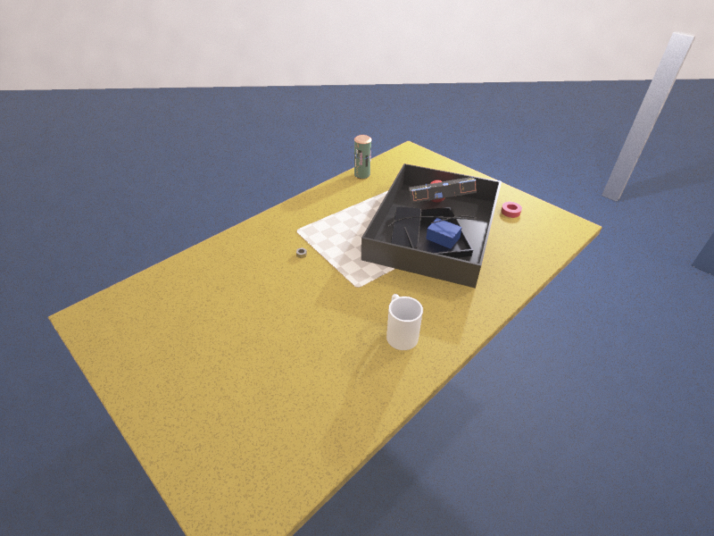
Which of the box located at column 443, row 189 and the spot at pixel column 346, row 163 is the camera farther from?

the spot at pixel column 346, row 163

Which of the spot at pixel column 667, row 434 and the phone located at column 410, row 226 is the camera farther from?

the spot at pixel column 667, row 434

Which of the spot at pixel column 311, row 372 and the spot at pixel column 444, row 238 is the camera farther from?

the spot at pixel column 444, row 238

Which of the spot at pixel column 404, row 171 and the spot at pixel column 331, row 393 is the camera farther from?

the spot at pixel column 404, row 171

the camera and the spot at pixel column 415, row 196 less than 200 centimetres apart?

yes

